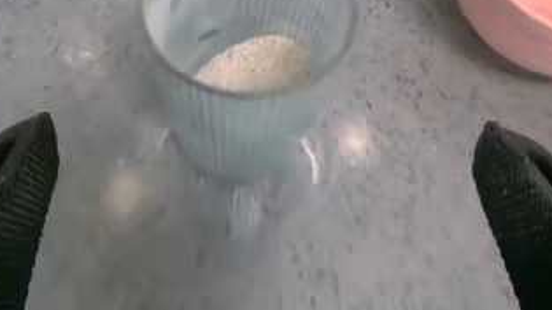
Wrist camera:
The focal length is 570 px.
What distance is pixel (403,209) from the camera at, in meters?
0.30
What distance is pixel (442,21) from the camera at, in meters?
0.35
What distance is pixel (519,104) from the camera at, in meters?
0.33
